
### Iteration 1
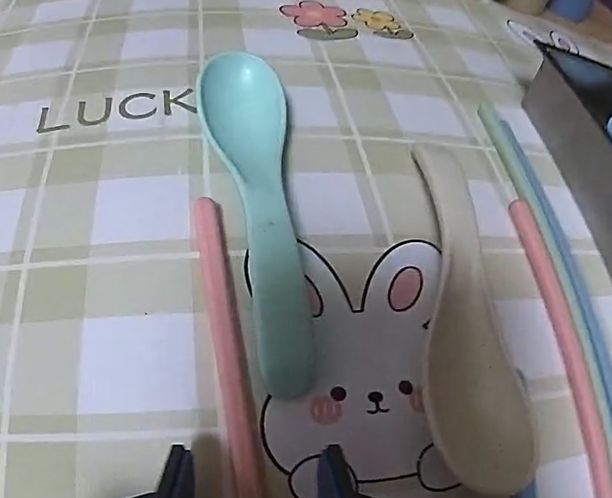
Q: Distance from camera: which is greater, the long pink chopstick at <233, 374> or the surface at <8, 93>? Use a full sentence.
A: Of the long pink chopstick at <233, 374> and the surface at <8, 93>, the more remote from the camera is the surface at <8, 93>.

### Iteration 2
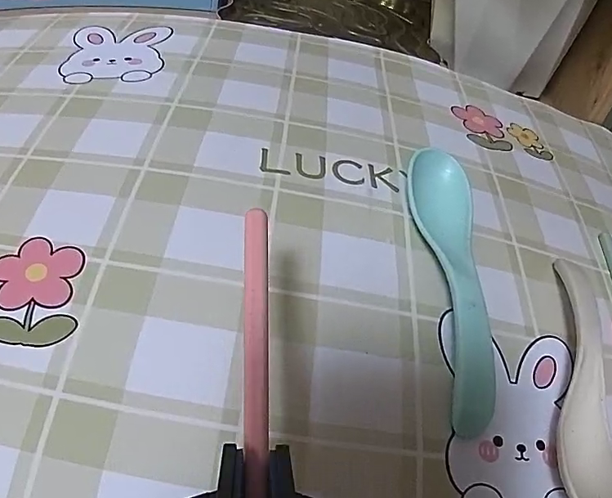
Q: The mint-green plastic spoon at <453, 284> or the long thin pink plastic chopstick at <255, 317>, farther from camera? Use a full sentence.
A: Ranking the mint-green plastic spoon at <453, 284> and the long thin pink plastic chopstick at <255, 317> by depth, the farther comes out as the mint-green plastic spoon.
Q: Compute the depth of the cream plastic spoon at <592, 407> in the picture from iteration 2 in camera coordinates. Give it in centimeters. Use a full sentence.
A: The camera's distance to the cream plastic spoon at <592, 407> in the picture from iteration 2 comes out to 18.4 cm.
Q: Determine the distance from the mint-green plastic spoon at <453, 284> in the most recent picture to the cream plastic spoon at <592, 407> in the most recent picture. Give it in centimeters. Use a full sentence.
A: The direct distance between the mint-green plastic spoon at <453, 284> in the most recent picture and the cream plastic spoon at <592, 407> in the most recent picture works out to 8.3 cm.

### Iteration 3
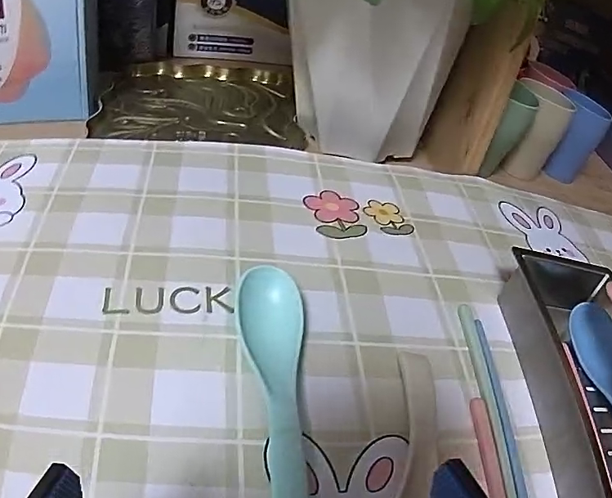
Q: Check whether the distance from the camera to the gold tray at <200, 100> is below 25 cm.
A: No.
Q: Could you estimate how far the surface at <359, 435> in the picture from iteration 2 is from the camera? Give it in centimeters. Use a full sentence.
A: Measured from the camera, the surface at <359, 435> in the picture from iteration 2 is 16.9 cm away.
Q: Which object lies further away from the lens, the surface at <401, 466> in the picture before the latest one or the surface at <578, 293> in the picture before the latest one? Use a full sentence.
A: When the surface at <401, 466> in the picture before the latest one and the surface at <578, 293> in the picture before the latest one are compared by camera distance, the farther is the surface at <578, 293> in the picture before the latest one.
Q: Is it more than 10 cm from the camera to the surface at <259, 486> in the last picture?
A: Yes.
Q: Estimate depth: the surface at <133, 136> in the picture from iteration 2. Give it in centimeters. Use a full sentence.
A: The depth of the surface at <133, 136> in the picture from iteration 2 is 25.5 cm.
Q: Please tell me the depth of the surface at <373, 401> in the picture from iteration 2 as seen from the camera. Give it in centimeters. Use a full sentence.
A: The camera's distance to the surface at <373, 401> in the picture from iteration 2 comes out to 17.9 cm.
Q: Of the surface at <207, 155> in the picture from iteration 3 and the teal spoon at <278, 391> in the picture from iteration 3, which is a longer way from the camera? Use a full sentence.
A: Looking at the surface at <207, 155> in the picture from iteration 3 and the teal spoon at <278, 391> in the picture from iteration 3, the one further back is the surface at <207, 155> in the picture from iteration 3.
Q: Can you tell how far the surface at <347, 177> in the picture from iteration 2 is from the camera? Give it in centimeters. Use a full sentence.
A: The distance from the camera to the surface at <347, 177> in the picture from iteration 2 is 26.4 cm.
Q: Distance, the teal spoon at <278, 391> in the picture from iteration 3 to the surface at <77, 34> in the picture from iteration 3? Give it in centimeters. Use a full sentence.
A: The distance separating the teal spoon at <278, 391> in the picture from iteration 3 and the surface at <77, 34> in the picture from iteration 3 is roughly 37.9 cm.
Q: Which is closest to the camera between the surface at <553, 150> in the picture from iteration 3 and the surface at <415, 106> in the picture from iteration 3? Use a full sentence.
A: Of the surface at <553, 150> in the picture from iteration 3 and the surface at <415, 106> in the picture from iteration 3, the camera is closer to the surface at <415, 106> in the picture from iteration 3.
